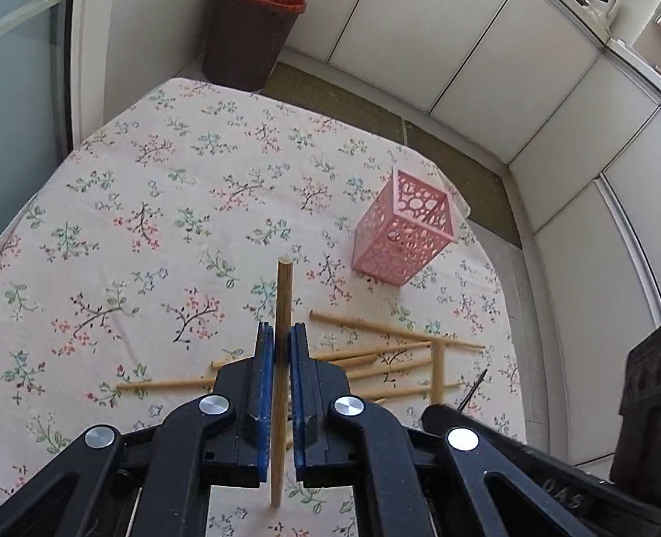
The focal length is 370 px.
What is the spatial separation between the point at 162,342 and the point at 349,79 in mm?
1171

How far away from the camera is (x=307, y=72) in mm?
1164

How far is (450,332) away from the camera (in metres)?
0.432

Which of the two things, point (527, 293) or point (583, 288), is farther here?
point (527, 293)

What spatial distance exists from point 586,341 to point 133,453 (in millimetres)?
1017

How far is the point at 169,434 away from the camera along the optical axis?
0.216ft

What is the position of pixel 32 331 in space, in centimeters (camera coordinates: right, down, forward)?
(-24.1, 5.7, 22.3)

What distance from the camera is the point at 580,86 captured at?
0.967 meters

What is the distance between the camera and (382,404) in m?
0.340

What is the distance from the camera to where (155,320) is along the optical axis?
284mm

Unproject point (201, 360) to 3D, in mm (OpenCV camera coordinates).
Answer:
(-106, 79, 286)

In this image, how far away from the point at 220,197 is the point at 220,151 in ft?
0.254

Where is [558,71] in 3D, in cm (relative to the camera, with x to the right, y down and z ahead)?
(83.7, -66.5, 96.6)

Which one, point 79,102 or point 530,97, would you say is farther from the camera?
point 530,97

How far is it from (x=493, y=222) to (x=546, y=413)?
657 millimetres

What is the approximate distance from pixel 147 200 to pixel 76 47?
0.188 meters

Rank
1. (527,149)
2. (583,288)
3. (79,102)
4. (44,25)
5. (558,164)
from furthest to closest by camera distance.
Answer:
(527,149), (558,164), (583,288), (79,102), (44,25)

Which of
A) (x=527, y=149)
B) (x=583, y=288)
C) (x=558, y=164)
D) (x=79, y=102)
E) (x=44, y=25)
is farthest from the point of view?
(x=527, y=149)

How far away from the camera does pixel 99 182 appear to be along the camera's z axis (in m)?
0.323

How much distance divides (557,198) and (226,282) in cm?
111.6

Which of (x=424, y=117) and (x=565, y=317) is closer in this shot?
(x=565, y=317)

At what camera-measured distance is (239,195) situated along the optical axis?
1.306 feet

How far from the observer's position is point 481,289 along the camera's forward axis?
0.505m
